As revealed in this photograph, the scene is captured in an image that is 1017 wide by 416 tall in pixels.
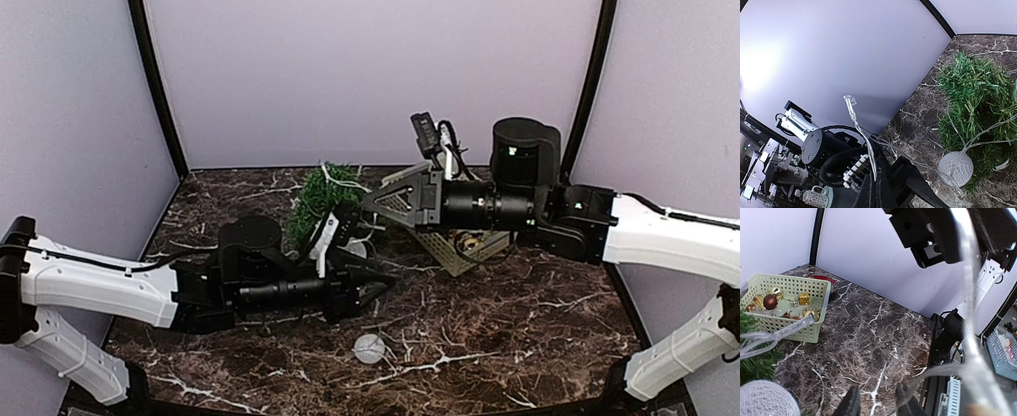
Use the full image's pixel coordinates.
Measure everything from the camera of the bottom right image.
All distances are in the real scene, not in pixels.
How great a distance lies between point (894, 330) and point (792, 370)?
0.338 m

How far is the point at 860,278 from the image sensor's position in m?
0.742

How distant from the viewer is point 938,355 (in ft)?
1.445

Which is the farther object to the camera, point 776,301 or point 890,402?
point 776,301

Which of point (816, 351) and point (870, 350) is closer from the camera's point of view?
point (816, 351)

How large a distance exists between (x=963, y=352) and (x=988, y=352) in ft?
0.740

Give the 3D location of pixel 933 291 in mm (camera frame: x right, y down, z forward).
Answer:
(263, -93, 630)

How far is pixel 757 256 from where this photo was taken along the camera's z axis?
1.465 feet

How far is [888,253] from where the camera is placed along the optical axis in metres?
0.628

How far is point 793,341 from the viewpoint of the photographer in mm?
345

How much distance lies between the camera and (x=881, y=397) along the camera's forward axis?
0.299 m

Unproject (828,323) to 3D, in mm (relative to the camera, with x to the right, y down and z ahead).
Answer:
(-141, 32, 439)

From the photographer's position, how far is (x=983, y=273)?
0.335 m

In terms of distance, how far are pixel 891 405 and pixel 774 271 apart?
742mm

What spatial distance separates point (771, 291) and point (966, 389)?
70.8 centimetres

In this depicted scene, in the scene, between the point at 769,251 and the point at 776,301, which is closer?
the point at 776,301

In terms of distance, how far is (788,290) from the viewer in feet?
1.497
